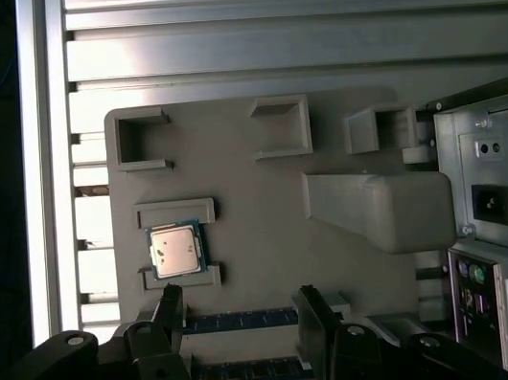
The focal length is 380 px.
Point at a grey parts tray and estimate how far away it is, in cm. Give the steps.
Pixel: (238, 154)
Edge pixels: (252, 97), (268, 307)
Apparent size = √((268 − 252)² + (307 − 97)²) = 211 px
Real size ≈ 15.4 cm
Depth = focal length × real size / apparent size = 380 × 15.4 / 211 = 27.7 cm
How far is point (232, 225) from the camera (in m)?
0.28
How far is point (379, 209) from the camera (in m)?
0.14
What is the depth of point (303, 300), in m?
0.14
